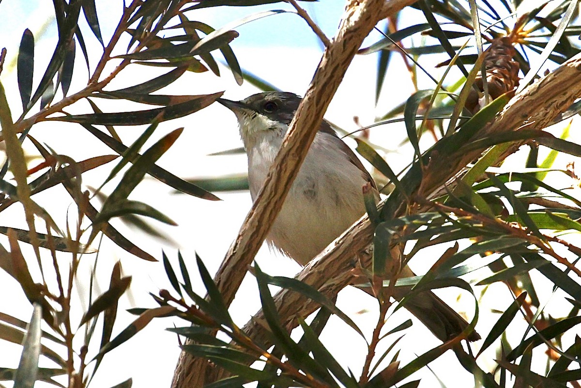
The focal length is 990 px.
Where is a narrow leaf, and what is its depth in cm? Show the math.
Location: (142, 114)
Opposite edges: (48, 120), (221, 95)
Size in the image = √((221 - 48)² + (120 - 95)²) = 175 px
Real size ≈ 6.3 cm
Distance from the camera = focal length · real size / size in the image = 990 · 6.3 / 175 = 35.6 cm
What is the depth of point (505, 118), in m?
0.326
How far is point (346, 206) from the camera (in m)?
0.521
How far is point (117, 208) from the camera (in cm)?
29.1
